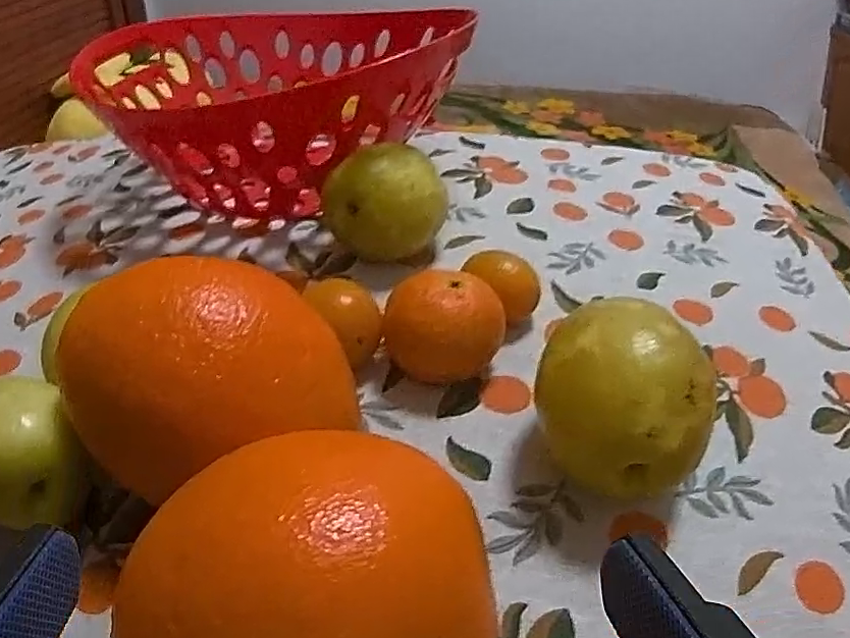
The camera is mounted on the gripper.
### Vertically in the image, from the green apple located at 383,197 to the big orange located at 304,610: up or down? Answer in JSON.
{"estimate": "down"}

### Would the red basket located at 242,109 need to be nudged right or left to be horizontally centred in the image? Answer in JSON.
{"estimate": "right"}

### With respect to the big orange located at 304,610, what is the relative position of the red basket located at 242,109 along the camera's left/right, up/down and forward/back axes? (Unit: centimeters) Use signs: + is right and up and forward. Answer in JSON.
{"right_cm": -3.8, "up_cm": 14.9, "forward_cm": 16.4}

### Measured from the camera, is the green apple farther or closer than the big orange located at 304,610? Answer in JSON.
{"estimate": "farther"}

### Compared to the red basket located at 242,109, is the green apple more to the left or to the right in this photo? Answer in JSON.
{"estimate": "right"}

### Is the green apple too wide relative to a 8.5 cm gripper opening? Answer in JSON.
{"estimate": false}

